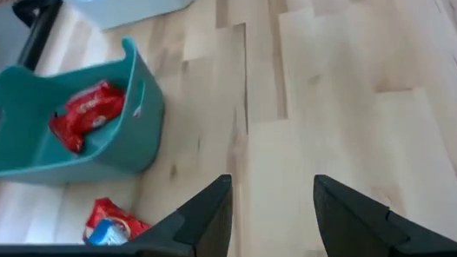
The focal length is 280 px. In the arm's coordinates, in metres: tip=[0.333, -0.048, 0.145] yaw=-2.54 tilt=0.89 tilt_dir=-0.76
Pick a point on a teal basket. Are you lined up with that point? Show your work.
Teal basket: at (18, 153)
Going straight down, the gripper lands at: (306, 244)
Gap right in the picture ~ -0.334 m
Gap up in the picture ~ 0.114 m
Picture right, in the arm's axes = (cos(yaw), sin(yaw)) = (cos(-2.54), sin(-2.54)) = (-0.824, -0.566)
Picture up, in the arm's axes = (-sin(yaw), cos(yaw)) = (0.566, -0.824)
Move = gap right * picture right + gap up * picture up = -0.334 * (-0.824, -0.566) + 0.114 * (0.566, -0.824) = (0.340, 0.095) m
Target = tip + move = (0.333, -0.048) + (0.340, 0.095) = (0.673, 0.047) m
Length of the move = sqrt(0.340**2 + 0.095**2) = 0.353 m
Lined up (within 0.02 m)? 0.353 >= 0.02, so no
